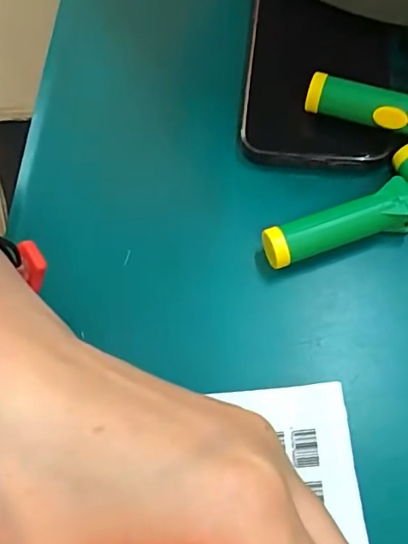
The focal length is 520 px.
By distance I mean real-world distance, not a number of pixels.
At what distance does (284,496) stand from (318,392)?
0.315ft

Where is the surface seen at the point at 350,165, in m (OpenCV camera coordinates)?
(0.076, -0.055, 0.268)

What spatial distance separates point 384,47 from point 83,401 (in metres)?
0.272

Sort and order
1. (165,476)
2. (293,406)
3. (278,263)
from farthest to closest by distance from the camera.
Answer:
(278,263), (293,406), (165,476)

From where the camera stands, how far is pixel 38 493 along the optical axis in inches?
4.59

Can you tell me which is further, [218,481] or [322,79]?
[322,79]

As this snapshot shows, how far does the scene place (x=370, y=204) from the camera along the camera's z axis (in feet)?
0.807

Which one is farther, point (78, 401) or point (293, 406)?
point (293, 406)

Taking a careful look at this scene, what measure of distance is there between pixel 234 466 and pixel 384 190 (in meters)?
0.175

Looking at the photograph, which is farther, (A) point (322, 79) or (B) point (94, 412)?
(A) point (322, 79)

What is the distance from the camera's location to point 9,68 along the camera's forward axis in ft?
2.598

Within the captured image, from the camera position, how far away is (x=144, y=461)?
0.387ft

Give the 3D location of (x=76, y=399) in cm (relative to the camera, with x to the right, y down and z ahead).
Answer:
(-3.1, 3.2, 12.8)

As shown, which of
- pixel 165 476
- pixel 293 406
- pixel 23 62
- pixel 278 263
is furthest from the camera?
pixel 23 62

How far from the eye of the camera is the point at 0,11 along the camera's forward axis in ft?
2.436

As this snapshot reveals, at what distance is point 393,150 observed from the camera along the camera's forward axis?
0.262 metres

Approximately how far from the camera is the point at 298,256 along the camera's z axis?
0.808 ft

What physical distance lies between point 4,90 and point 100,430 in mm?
805

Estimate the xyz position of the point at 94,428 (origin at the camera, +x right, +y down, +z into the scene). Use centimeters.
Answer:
(-2.6, 3.7, 12.2)

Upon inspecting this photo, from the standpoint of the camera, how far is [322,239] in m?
0.245

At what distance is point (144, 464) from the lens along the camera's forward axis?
4.63 inches

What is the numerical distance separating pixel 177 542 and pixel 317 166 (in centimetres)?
20.7
